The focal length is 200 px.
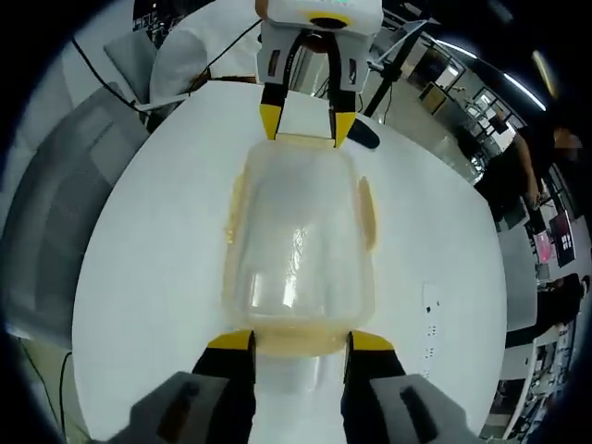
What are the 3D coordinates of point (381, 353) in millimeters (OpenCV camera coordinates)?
(40, 56, 74)

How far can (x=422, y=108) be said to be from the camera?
2770 mm

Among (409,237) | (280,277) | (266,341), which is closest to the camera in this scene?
(266,341)

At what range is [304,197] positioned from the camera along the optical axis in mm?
219

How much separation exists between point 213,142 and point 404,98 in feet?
13.437

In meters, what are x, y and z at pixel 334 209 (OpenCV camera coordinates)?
(0.043, -0.030, 0.221)

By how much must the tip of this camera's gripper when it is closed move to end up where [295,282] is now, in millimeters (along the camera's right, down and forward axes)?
(-13, -8, 66)

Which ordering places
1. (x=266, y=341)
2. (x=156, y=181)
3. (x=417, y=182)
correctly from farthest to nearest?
1. (x=417, y=182)
2. (x=156, y=181)
3. (x=266, y=341)

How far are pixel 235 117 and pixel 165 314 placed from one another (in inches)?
14.70

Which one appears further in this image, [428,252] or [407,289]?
[428,252]

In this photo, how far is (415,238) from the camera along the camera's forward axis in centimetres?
32.5

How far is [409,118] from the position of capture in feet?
7.257

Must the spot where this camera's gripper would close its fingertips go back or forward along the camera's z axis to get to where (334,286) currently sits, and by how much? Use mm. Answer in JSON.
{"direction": "forward", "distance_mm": 69}

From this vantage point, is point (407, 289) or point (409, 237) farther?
point (409, 237)

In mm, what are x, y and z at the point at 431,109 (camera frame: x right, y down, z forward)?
(2786, -2623, 2669)

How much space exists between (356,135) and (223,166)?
0.291 meters

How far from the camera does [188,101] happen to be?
33.2cm

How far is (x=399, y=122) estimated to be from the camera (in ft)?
6.592

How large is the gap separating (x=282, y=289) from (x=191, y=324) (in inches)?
4.85

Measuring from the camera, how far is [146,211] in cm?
22.3

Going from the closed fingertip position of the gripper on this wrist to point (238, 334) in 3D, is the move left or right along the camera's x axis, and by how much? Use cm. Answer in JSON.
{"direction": "left", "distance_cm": 4.3}

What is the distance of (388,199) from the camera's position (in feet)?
1.123

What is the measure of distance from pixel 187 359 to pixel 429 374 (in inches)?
15.52

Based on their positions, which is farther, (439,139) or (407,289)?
(439,139)

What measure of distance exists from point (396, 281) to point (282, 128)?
0.354 metres

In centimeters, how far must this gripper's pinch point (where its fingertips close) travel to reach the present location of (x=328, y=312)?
6.6

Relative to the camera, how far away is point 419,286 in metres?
0.287
